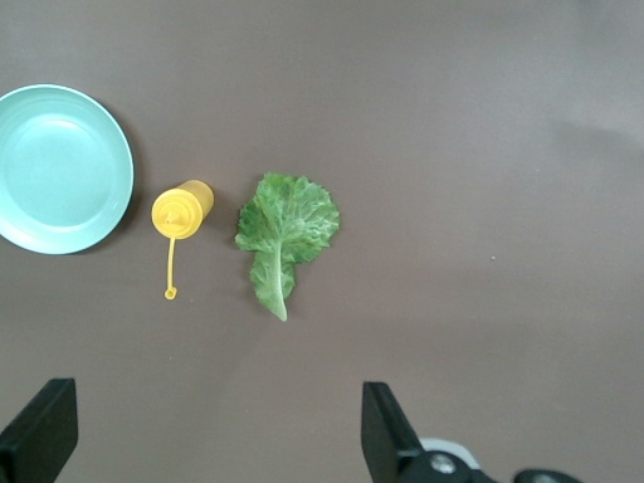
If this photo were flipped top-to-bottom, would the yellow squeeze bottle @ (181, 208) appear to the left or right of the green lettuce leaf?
Left.

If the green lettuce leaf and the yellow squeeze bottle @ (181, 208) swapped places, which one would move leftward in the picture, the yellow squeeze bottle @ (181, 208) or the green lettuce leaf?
The green lettuce leaf.

